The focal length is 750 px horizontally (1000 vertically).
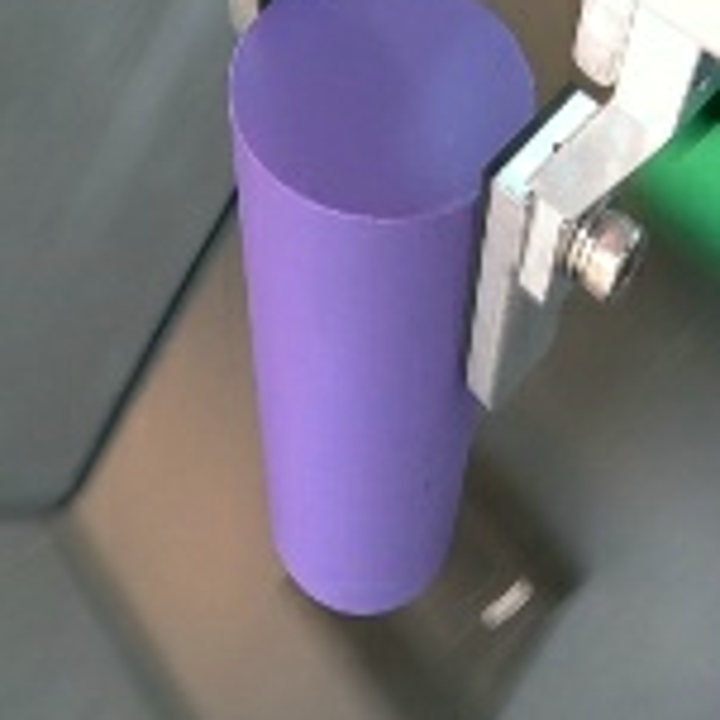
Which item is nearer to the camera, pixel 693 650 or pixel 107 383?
pixel 693 650

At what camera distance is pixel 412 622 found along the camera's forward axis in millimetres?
416

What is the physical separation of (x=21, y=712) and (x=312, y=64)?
44.6 cm

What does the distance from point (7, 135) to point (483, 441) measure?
0.33m

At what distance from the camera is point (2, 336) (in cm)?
49.7

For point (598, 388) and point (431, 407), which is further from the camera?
point (598, 388)

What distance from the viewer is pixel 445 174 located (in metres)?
0.11

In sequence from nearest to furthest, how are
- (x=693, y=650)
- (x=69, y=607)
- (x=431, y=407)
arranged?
(x=431, y=407), (x=693, y=650), (x=69, y=607)

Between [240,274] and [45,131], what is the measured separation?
13.8 cm

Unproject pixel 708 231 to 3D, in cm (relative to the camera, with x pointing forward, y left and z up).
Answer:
(36.5, -17.1, 4.7)

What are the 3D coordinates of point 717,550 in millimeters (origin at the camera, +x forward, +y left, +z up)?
(365, -178, -71)

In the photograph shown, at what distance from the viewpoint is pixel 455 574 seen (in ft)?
1.34

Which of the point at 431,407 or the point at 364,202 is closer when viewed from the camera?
the point at 364,202

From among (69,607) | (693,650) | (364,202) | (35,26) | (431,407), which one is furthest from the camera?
(69,607)

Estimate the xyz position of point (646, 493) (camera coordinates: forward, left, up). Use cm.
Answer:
(38.1, -14.8, -5.2)

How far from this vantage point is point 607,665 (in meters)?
0.38

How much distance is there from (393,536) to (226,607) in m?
0.34

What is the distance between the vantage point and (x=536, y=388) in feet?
1.34

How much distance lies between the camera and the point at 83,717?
0.47 m

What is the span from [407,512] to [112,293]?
0.39 metres

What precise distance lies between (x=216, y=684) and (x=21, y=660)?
13.0cm

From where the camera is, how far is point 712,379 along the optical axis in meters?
0.37

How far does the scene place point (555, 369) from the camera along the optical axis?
0.41 meters
